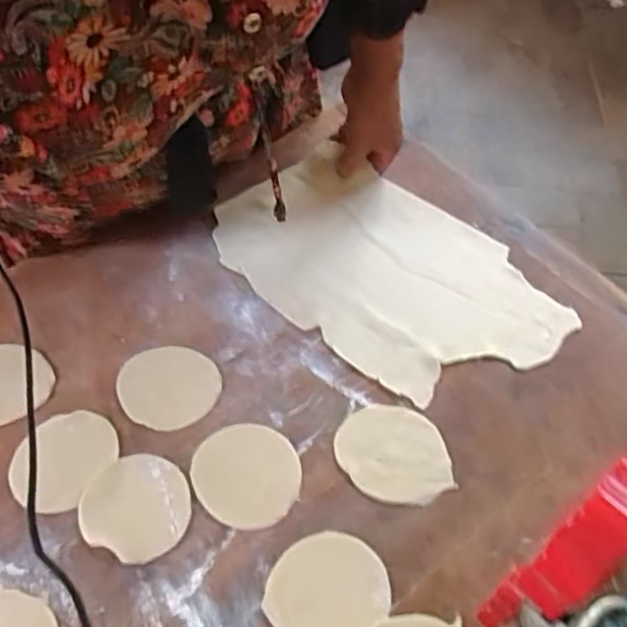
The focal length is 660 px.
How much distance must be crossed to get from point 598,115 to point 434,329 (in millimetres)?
1517

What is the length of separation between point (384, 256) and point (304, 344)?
0.424ft

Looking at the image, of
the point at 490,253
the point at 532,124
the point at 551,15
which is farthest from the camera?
the point at 551,15

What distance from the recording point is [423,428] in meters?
0.526

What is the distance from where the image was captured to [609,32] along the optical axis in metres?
2.016

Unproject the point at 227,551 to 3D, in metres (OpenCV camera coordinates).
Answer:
(-0.062, 0.171, 0.472)

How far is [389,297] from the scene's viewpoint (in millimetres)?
613

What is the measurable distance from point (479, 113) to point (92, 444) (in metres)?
1.445

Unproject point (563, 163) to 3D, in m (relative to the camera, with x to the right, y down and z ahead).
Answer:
(0.621, -0.374, 1.636)

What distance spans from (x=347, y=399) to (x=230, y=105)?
0.249 meters

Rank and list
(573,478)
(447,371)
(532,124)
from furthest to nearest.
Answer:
(532,124), (447,371), (573,478)

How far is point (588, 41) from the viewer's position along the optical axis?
1.990m

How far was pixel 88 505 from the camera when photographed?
0.486 m

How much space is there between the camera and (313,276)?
2.047 ft

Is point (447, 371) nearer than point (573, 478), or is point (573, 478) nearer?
point (573, 478)

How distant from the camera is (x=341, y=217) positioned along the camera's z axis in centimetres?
66.8

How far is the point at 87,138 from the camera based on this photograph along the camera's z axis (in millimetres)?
298

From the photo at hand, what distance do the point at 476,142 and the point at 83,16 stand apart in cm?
141.8

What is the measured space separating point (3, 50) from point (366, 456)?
384 mm

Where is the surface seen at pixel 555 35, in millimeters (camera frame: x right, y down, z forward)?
(751, -861, 2043)

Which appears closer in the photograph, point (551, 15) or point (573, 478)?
point (573, 478)

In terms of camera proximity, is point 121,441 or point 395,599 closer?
point 395,599

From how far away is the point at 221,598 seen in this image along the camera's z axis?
45.4 cm
